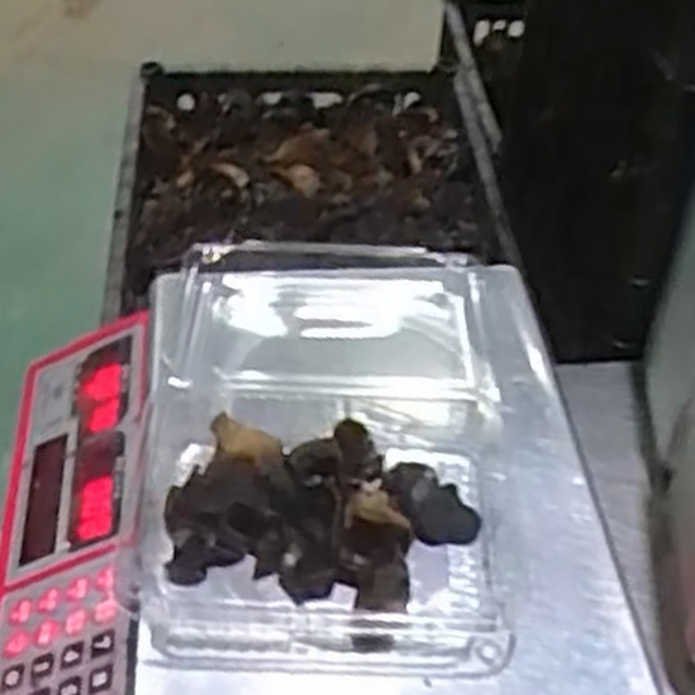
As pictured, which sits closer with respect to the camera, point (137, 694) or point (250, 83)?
point (137, 694)

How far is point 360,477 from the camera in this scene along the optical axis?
500mm

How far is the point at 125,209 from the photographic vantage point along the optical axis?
1.039m

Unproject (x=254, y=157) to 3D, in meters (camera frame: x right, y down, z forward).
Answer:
(-0.102, -0.209, 1.172)

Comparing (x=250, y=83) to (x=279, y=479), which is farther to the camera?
(x=250, y=83)

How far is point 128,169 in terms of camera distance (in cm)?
107.9

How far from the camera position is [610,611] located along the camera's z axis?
0.477 meters

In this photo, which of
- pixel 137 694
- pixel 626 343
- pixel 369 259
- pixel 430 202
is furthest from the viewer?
pixel 430 202

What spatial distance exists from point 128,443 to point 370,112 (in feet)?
2.445

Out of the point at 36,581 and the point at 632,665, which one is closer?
the point at 632,665

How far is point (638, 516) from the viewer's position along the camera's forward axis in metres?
0.645

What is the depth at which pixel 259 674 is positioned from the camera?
456 mm

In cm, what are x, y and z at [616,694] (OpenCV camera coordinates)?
(11.3, 14.5, 45.1)

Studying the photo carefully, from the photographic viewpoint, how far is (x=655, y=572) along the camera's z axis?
24.84 inches

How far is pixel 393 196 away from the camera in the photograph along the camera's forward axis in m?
1.097

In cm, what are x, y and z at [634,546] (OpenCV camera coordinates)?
(17.2, 11.9, 64.2)

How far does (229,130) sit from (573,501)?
0.806 meters

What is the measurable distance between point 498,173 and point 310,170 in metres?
0.194

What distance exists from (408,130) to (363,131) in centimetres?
7.6

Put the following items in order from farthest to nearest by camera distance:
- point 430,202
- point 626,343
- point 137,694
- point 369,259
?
point 430,202 → point 626,343 → point 369,259 → point 137,694

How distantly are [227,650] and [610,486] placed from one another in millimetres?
294

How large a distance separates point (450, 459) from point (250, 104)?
2.667 ft

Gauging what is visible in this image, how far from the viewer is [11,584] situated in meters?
0.562
